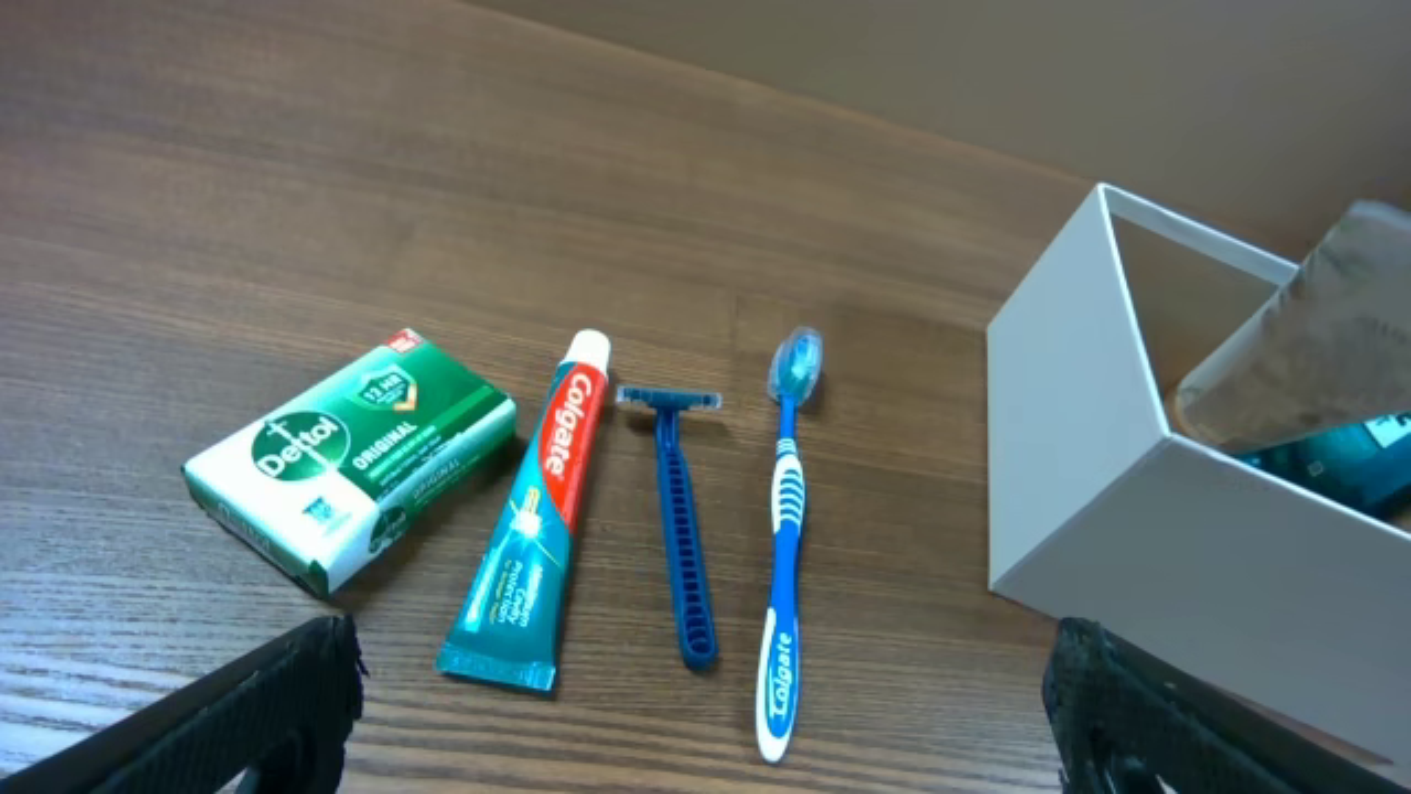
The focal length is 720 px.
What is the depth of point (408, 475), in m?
0.226
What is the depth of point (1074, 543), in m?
0.264
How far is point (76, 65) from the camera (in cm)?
35.7
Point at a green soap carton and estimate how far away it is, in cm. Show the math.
Pixel: (316, 484)
Edge pixels: (245, 539), (458, 364)
Apparent span = sqrt((458 - 245)**2 + (539 - 364)**2) = 276 px
Real span ~ 8.6 cm
Depth = focal length * real span / apparent span = 720 * 8.6 / 276 = 22.4 cm
